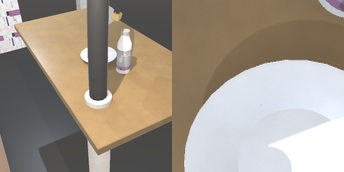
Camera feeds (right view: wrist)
How far away does point [302, 150] sit from the point where this was shot?
A) 17.6 cm B) 8.2 cm C) 3.8 cm D) 37.7 cm
A
Work out how far point [184, 3] is from point [175, 59].
A) 3.6 cm B) 9.3 cm C) 5.8 cm D) 15.0 cm
A
Find the depth of the plate near [292, 153].
A) 17.7 cm B) 29.0 cm C) 47.4 cm
A
Check whether the distance from the camera to point [245, 36] is below 9 cm.
A) Yes B) No
B
What depth does the camera see point [184, 3] at?
A) 29.0 cm B) 11.5 cm C) 18.2 cm D) 46.1 cm
C
Find the depth of point [175, 59].
A) 18.6 cm B) 8.3 cm C) 12.4 cm
A
I'd like to know the distance between point [245, 36] and the plate near [292, 153].
A) 17.5 cm B) 8.9 cm
B
